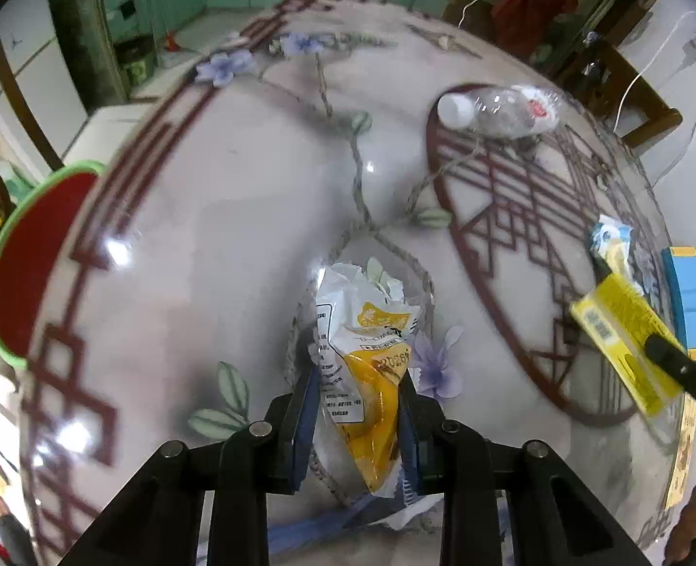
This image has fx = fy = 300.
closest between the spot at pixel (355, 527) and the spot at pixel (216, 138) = The spot at pixel (355, 527)
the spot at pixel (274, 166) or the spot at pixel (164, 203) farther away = The spot at pixel (274, 166)
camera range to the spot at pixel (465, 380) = 16 centimeters
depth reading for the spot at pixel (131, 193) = 15 centimeters
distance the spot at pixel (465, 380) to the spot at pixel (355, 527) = 10 centimeters
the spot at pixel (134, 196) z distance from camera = 15 centimeters
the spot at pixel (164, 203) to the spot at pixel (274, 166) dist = 8 centimeters
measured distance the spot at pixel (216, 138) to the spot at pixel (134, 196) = 7 centimeters
